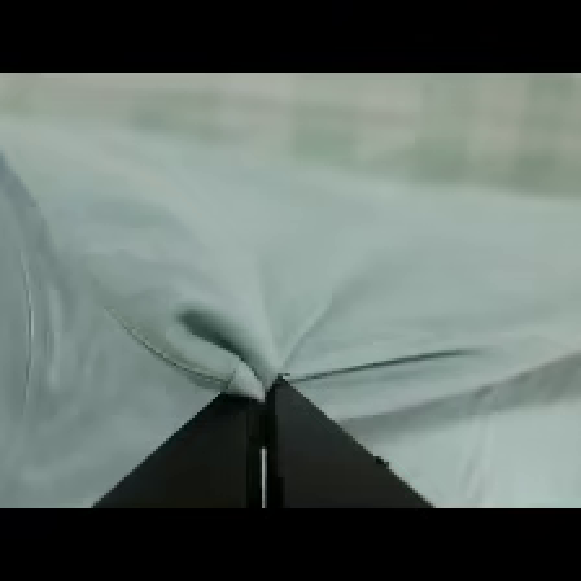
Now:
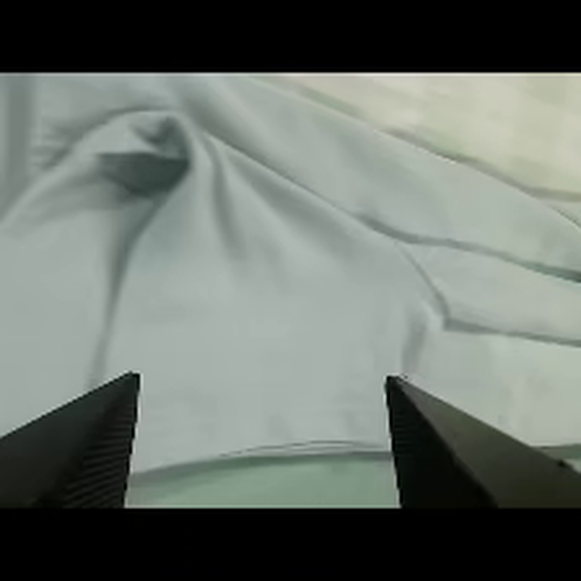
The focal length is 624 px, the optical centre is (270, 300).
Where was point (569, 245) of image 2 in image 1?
out of view
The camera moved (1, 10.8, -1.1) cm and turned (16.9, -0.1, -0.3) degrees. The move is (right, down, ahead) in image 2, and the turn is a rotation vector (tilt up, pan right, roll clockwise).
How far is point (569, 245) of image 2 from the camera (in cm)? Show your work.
Match in image 1: out of view, so can't triangulate
Estimated depth ~ 42.3 cm
